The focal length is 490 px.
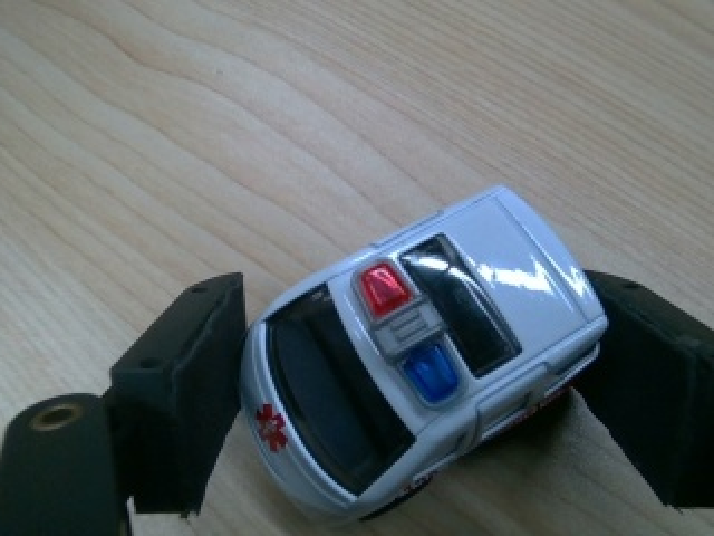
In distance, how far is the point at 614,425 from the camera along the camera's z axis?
79 mm

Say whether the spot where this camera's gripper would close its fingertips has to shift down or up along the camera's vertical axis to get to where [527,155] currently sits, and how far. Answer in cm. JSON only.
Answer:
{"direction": "up", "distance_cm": 3.7}

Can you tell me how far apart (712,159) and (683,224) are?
0.02 metres

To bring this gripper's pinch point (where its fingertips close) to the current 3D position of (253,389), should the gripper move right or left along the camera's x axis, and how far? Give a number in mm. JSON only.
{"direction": "left", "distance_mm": 27}

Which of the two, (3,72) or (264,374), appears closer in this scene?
(264,374)

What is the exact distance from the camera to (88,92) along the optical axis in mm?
138

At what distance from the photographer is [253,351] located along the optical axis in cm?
7.5

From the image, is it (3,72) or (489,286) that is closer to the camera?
(489,286)

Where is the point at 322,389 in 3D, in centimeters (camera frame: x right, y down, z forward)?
(-0.6, 2.0, 7.9)

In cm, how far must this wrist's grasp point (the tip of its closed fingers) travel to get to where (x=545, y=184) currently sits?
4.9

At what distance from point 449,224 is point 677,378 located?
3.9cm

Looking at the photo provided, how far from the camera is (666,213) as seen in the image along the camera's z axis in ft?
0.40

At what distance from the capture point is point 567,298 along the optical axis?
2.90 inches

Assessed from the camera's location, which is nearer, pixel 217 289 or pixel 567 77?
pixel 217 289

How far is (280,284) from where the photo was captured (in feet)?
0.38

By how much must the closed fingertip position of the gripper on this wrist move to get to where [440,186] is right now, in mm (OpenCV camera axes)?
(11, -28, 13)

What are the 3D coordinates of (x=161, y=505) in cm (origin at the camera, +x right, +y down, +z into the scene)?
(-2.7, 3.3, 6.7)

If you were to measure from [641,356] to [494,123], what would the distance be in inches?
3.12

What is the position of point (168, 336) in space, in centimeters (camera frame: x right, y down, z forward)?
(-2.7, 1.0, 7.0)

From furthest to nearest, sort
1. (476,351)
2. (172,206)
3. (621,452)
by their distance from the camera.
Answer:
(172,206), (621,452), (476,351)

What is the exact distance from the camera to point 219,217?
0.404 feet

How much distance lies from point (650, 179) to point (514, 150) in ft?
0.12

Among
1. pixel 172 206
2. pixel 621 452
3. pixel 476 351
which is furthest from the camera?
pixel 172 206

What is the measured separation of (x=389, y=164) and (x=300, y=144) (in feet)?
0.08

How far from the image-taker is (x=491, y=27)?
0.14 metres

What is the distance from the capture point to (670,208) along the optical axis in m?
0.12
